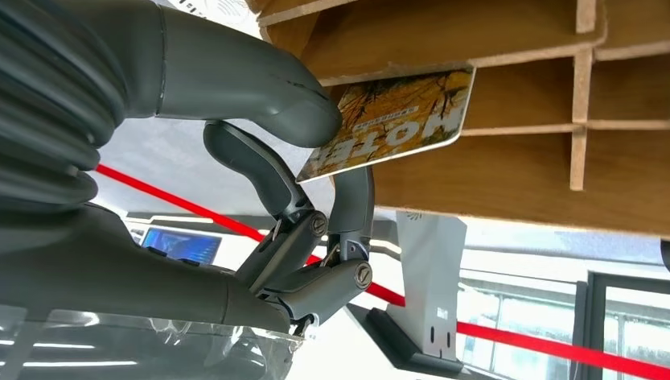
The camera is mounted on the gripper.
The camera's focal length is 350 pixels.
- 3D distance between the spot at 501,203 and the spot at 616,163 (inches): 1.6
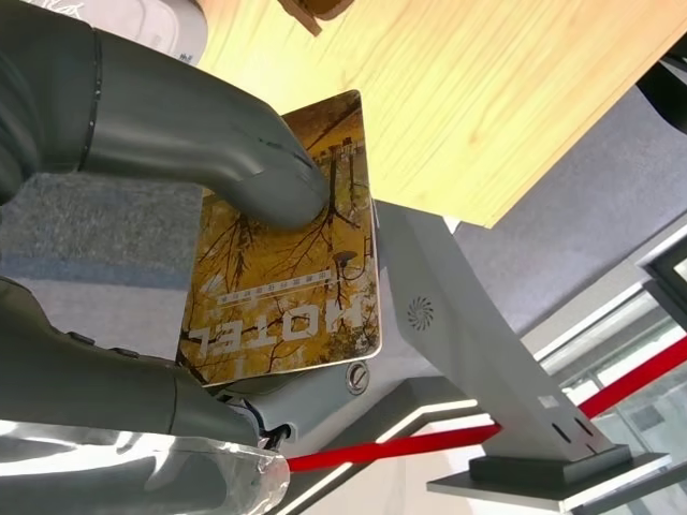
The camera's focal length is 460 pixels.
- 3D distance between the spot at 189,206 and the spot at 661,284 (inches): 120.4
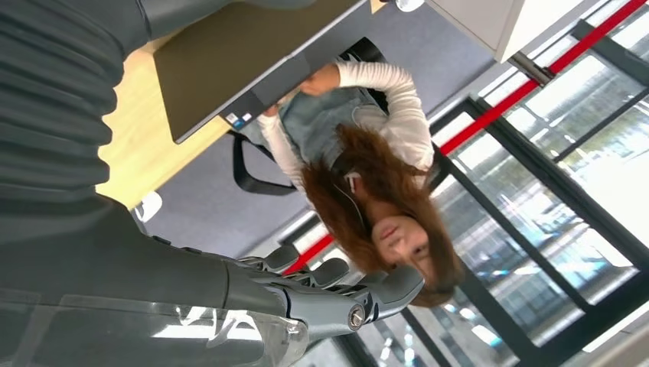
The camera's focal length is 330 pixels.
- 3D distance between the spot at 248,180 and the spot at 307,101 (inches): 13.3
